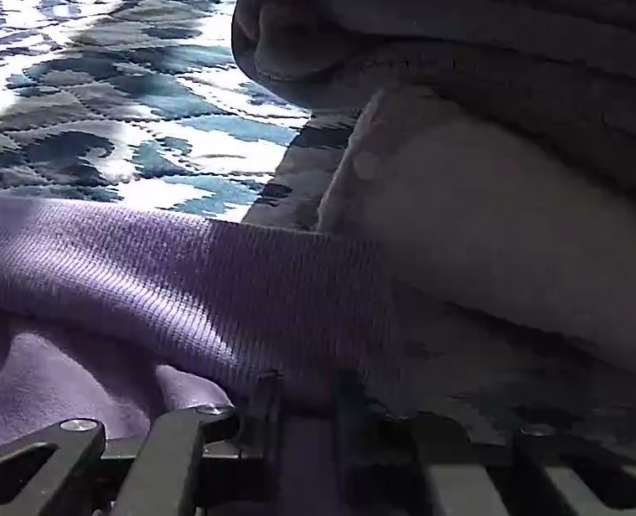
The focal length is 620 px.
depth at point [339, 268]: 181 mm
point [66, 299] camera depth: 177 mm
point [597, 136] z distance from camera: 169 mm
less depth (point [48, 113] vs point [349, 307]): point [349, 307]
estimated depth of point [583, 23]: 162 mm
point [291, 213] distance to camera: 234 mm
